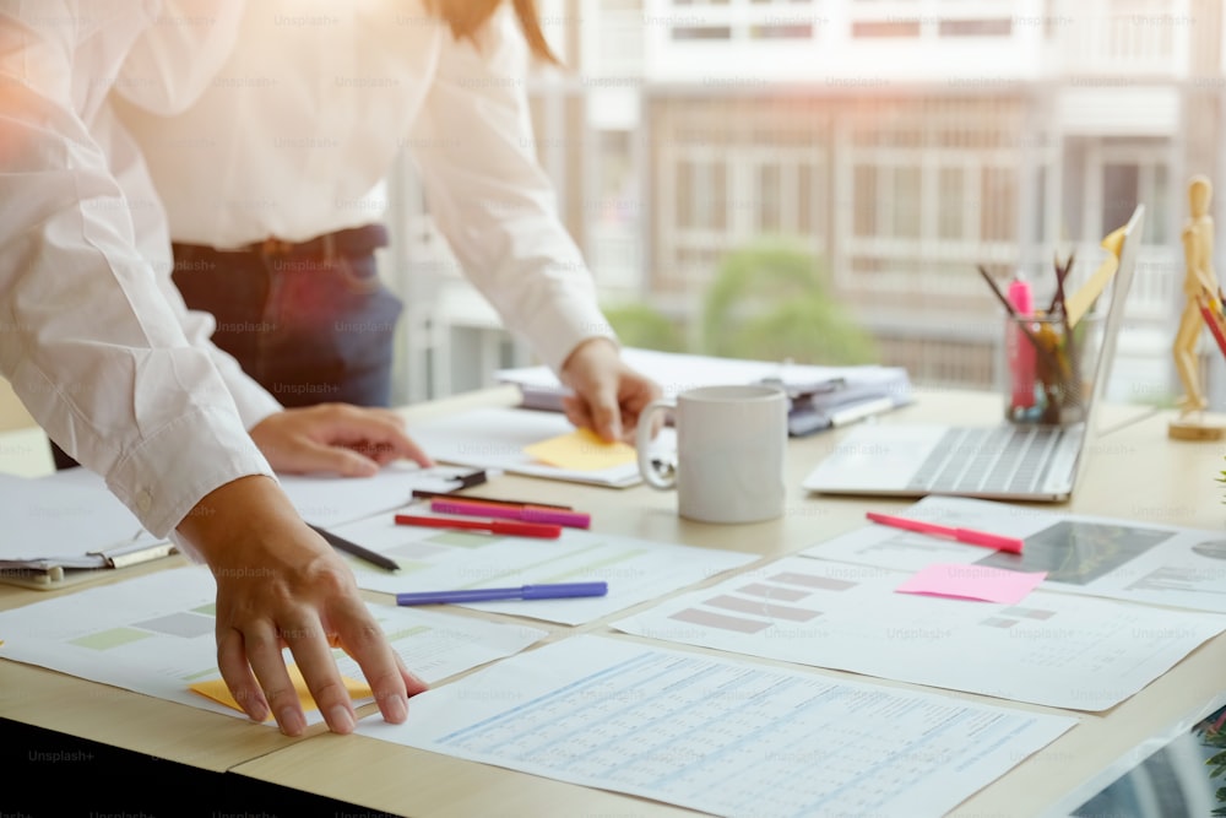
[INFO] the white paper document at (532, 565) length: 0.27 metres
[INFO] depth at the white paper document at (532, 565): 1.49 metres
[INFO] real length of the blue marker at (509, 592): 0.13 metres
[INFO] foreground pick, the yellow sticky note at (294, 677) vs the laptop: The yellow sticky note
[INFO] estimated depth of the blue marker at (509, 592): 1.42 metres
